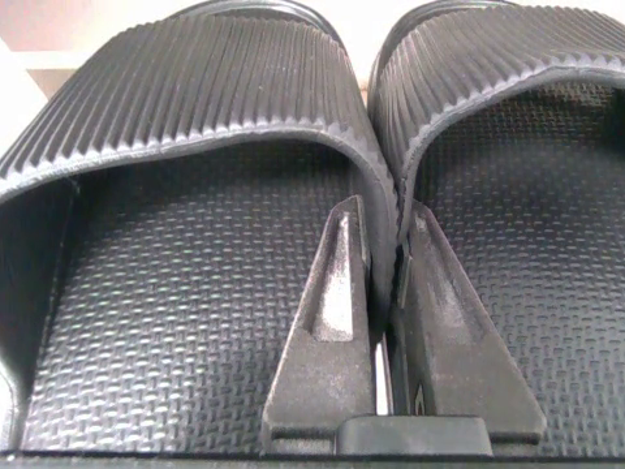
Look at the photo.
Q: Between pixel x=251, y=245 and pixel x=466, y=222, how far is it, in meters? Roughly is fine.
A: 0.10 m.
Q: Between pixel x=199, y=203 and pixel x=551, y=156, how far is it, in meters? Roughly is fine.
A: 0.18 m.
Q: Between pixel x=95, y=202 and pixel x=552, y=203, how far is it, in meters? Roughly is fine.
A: 0.22 m.
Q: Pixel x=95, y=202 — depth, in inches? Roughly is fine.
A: 8 in.
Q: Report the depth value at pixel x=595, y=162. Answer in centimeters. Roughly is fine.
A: 21 cm.
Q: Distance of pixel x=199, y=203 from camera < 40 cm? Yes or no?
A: Yes.
